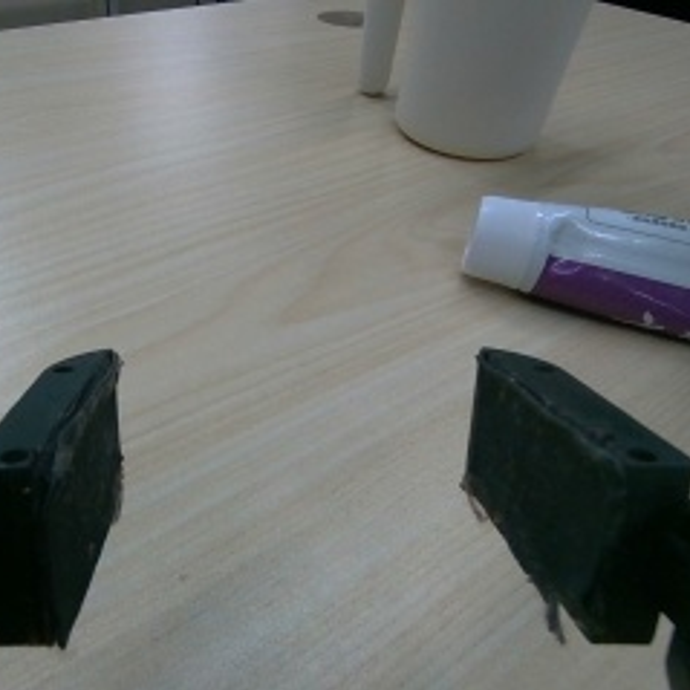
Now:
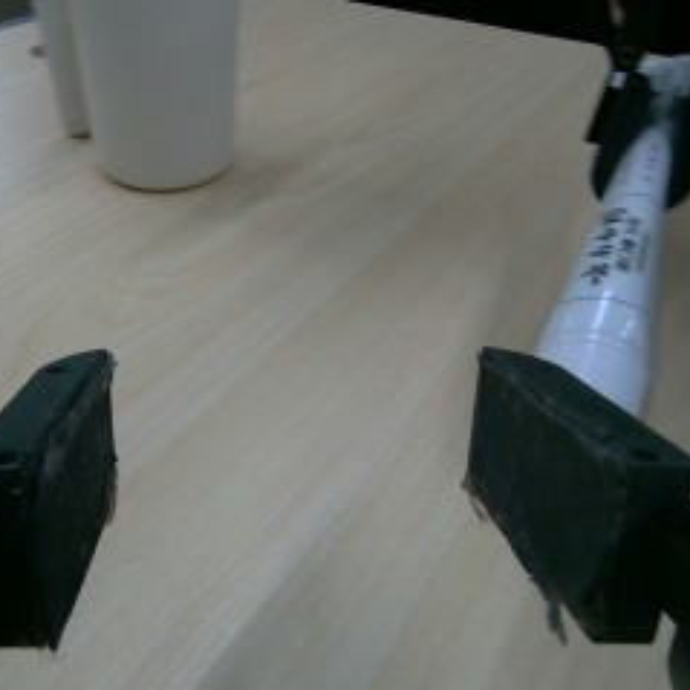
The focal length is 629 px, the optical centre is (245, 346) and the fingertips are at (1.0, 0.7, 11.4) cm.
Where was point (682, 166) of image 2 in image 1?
out of view
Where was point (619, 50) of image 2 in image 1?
out of view
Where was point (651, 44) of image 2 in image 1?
out of view
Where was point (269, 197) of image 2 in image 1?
[576, 184]
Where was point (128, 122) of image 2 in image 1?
[444, 87]
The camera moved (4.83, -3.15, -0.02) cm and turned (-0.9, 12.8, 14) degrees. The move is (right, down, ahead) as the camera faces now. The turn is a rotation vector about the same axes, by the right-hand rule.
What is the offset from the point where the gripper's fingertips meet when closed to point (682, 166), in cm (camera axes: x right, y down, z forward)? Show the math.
Match in image 1: out of view, so can't triangulate
Depth by eye ≈ 20.9 cm
Right of the camera ≈ 14.7 cm
Down from the camera ≈ -6.1 cm
From the fingertips = (right, down, depth) - fingertips = (14.7, -6.1, 20.9) - (1.0, 0.7, 11.4) = (13.7, -6.8, 9.5) cm
Between the fingers? no
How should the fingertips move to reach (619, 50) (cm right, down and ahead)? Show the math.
Match in image 1: out of view, so can't triangulate
Depth by eye ≈ 20.6 cm
Right of the camera ≈ 12.4 cm
Down from the camera ≈ -9.8 cm
From the fingertips = (right, down, depth) - fingertips = (12.4, -9.8, 20.6) - (1.0, 0.7, 11.4) = (11.4, -10.5, 9.2) cm
Between the fingers? no
